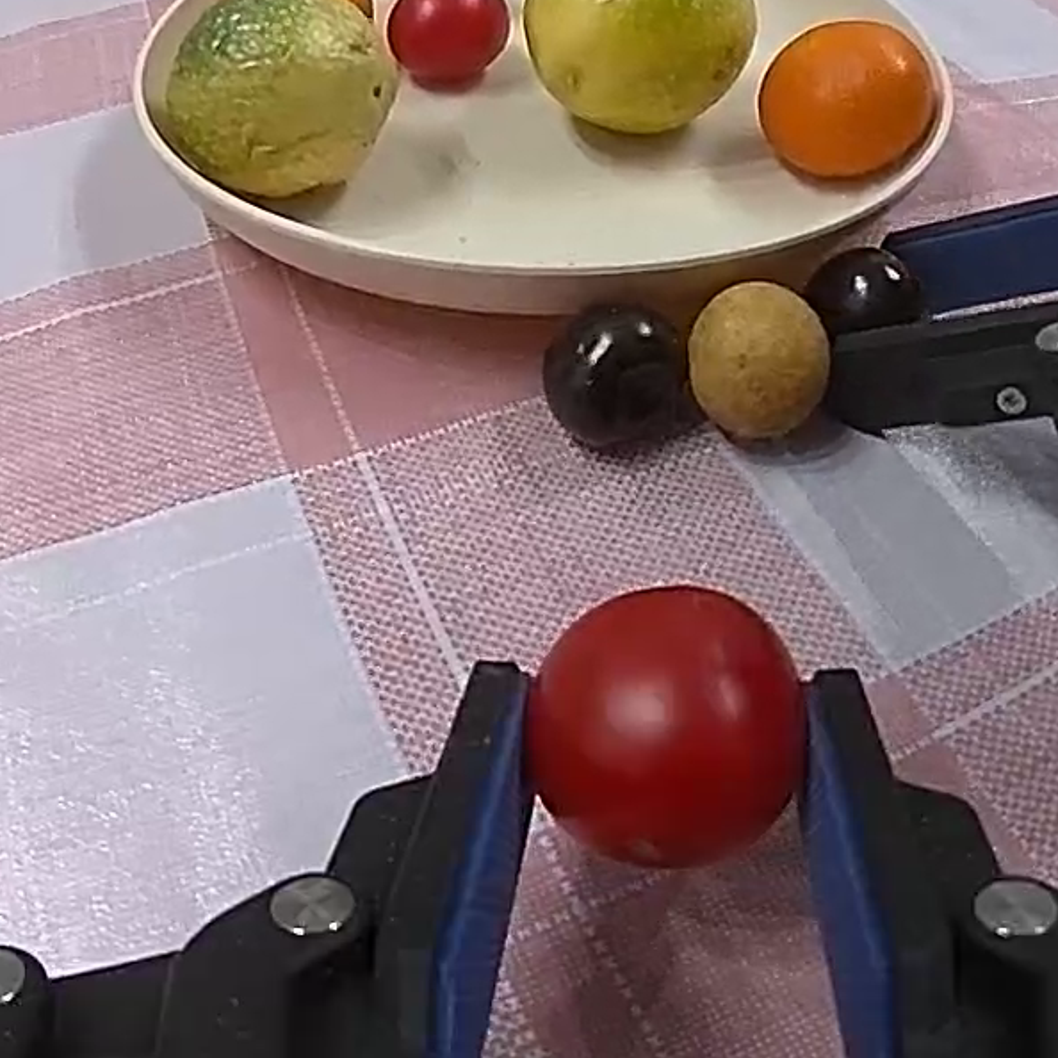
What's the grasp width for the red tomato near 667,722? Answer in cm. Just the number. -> 2.9
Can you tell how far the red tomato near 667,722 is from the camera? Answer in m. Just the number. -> 0.107
